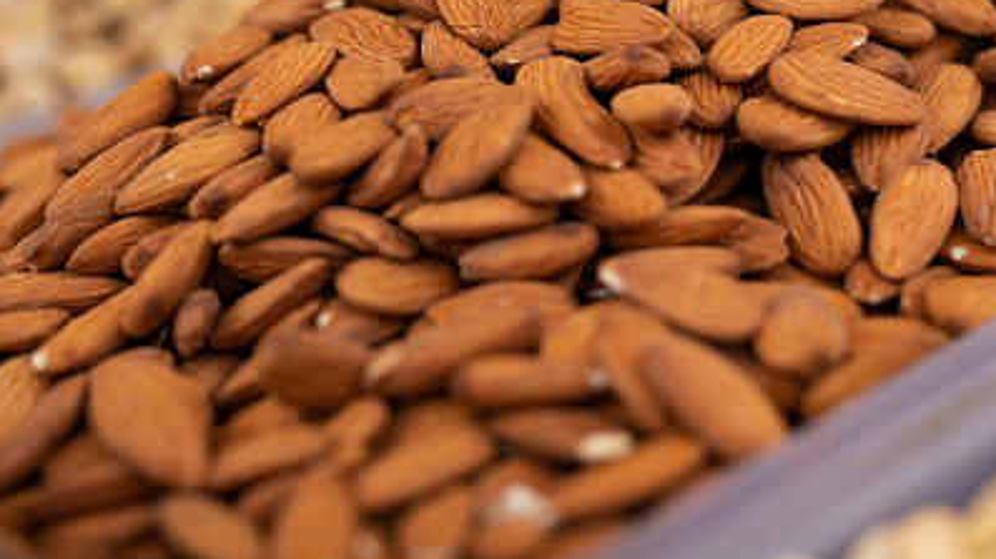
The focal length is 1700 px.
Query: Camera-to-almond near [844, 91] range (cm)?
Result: 25.2 cm
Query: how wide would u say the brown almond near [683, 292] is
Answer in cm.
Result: 1.1 cm
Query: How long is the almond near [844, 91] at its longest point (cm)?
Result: 2.4 cm
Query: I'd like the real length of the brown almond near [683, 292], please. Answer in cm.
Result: 2.2 cm
